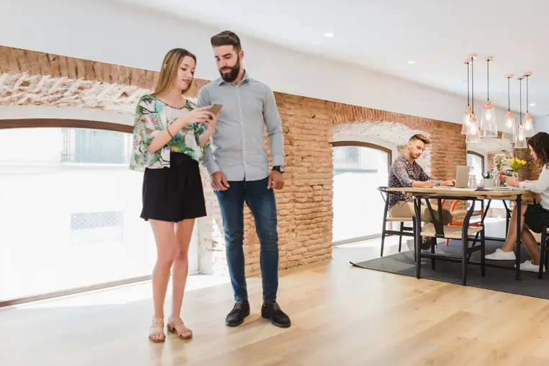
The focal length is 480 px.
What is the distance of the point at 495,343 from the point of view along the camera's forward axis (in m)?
2.50

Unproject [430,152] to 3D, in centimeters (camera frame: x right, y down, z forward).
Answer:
(243, -47, 735)

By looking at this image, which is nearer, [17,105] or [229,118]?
[229,118]

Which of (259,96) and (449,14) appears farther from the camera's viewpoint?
(449,14)

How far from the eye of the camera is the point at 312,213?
5.10 m

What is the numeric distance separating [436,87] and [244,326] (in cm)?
545

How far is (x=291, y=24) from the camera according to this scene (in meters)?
4.02

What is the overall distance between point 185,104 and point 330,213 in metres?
3.06

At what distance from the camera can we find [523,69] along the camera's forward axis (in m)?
5.67

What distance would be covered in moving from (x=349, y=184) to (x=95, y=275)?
3945 mm

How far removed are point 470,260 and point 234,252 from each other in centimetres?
295

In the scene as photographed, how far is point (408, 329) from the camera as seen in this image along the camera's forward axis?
276cm

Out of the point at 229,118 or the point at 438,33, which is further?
the point at 438,33

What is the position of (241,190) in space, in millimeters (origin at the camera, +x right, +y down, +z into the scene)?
(-188, 43, 2829)

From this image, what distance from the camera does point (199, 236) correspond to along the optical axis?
4676mm

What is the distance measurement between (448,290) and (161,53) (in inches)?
114

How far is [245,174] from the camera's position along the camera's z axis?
2.76m

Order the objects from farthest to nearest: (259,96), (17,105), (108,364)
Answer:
(17,105) > (259,96) > (108,364)

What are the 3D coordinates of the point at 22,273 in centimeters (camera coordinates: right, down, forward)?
(-196, 70, 389)

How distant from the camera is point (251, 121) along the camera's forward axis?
2788 millimetres

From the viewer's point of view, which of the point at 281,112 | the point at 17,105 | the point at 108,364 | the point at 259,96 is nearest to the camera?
the point at 108,364

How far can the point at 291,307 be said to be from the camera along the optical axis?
3.26 m

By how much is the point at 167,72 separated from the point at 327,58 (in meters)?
3.06
